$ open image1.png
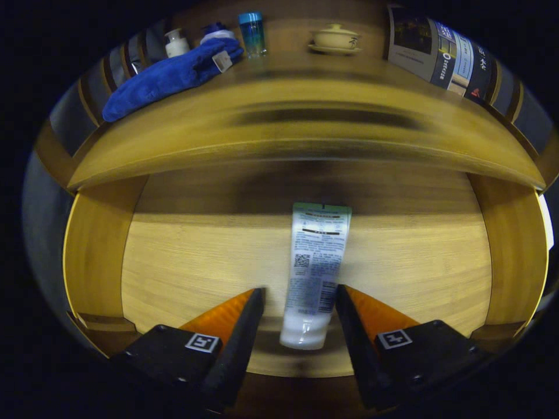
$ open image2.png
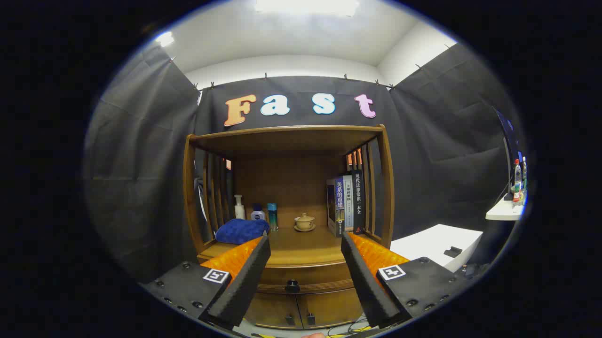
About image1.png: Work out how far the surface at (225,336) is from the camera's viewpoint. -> approximately 8 centimetres
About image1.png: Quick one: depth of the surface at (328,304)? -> approximately 13 centimetres
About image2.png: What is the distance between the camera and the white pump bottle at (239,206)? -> approximately 66 centimetres
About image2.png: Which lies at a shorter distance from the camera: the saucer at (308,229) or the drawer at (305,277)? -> the drawer
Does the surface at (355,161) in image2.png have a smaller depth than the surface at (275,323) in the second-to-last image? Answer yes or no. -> no
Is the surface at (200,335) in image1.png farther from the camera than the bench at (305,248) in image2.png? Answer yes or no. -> no
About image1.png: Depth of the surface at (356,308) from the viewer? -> approximately 10 centimetres
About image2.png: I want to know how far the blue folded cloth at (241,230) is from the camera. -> approximately 54 centimetres
